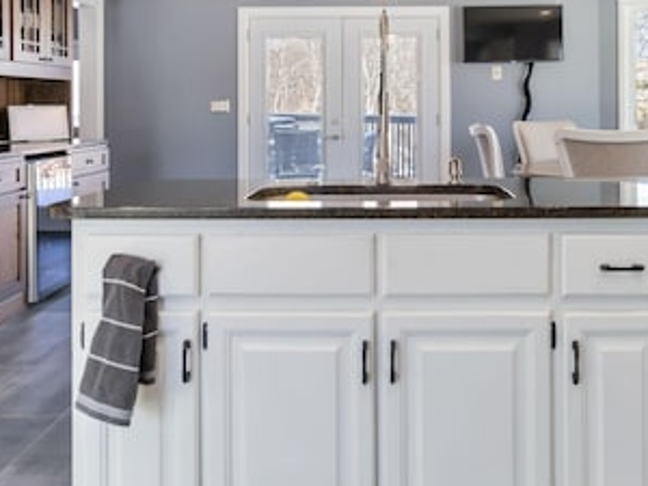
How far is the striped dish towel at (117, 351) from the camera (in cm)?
180.8
